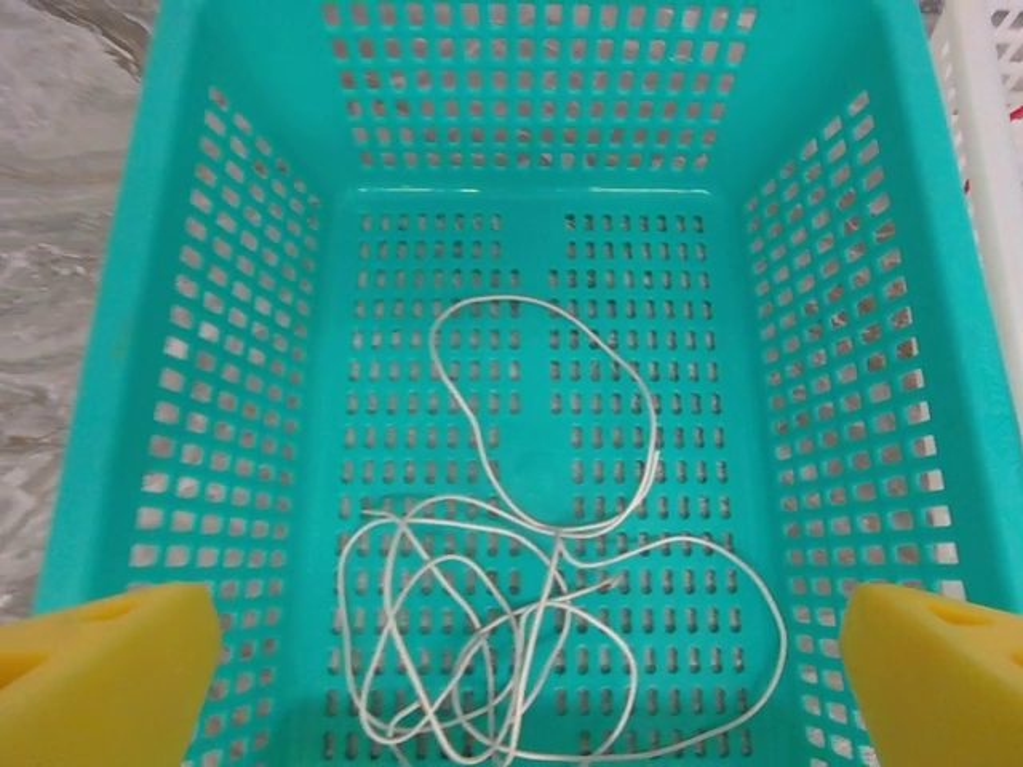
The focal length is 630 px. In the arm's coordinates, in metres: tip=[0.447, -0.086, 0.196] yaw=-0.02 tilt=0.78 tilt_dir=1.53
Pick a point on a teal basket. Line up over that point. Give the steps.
Teal basket: at (720, 176)
Going straight down, the gripper lands at: (520, 610)
Error right in the image ≈ 0.094 m
Error up in the image ≈ 0.194 m
Image right, in the arm's axes = (cos(yaw), sin(yaw)) = (cos(-0.02), sin(-0.02)) = (1.000, -0.020)
Image up, in the arm's axes = (-sin(yaw), cos(yaw)) = (0.020, 1.000)
Move = error right · image right + error up · image up = 0.094 · (1.000, -0.020) + 0.194 · (0.020, 1.000) = (0.098, 0.192) m
Target = tip + move = (0.447, -0.086) + (0.098, 0.192) = (0.545, 0.106) m
Distance to move = √(0.098² + 0.192²) = 0.216 m
Already lined up (within 0.02 m)? 0.216 ≥ 0.02, so no
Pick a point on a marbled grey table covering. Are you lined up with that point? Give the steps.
Marbled grey table covering: at (72, 55)
Going straight down, the gripper lands at: (520, 610)
Error right in the image ≈ -0.242 m
Error up in the image ≈ 0.278 m
Image right, in the arm's axes = (cos(yaw), sin(yaw)) = (cos(-0.02), sin(-0.02)) = (1.000, -0.020)
Image up, in the arm's axes = (-sin(yaw), cos(yaw)) = (0.020, 1.000)
Move = error right · image right + error up · image up = -0.242 · (1.000, -0.020) + 0.278 · (0.020, 1.000) = (-0.236, 0.283) m
Target = tip + move = (0.447, -0.086) + (-0.236, 0.283) = (0.211, 0.197) m
Distance to move = √((-0.236)² + 0.283²) = 0.368 m
Lined up (within 0.02 m)? 0.368 ≥ 0.02, so no
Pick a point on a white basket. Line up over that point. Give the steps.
White basket: at (979, 35)
Going straight down, the gripper lands at: (520, 610)
Error right in the image ≈ 0.182 m
Error up in the image ≈ 0.217 m
Image right, in the arm's axes = (cos(yaw), sin(yaw)) = (cos(-0.02), sin(-0.02)) = (1.000, -0.020)
Image up, in the arm's axes = (-sin(yaw), cos(yaw)) = (0.020, 1.000)
Move = error right · image right + error up · image up = 0.182 · (1.000, -0.020) + 0.217 · (0.020, 1.000) = (0.186, 0.213) m
Target = tip + move = (0.447, -0.086) + (0.186, 0.213) = (0.633, 0.127) m
Distance to move = √(0.186² + 0.213²) = 0.283 m
Already lined up (within 0.02 m)? 0.283 ≥ 0.02, so no
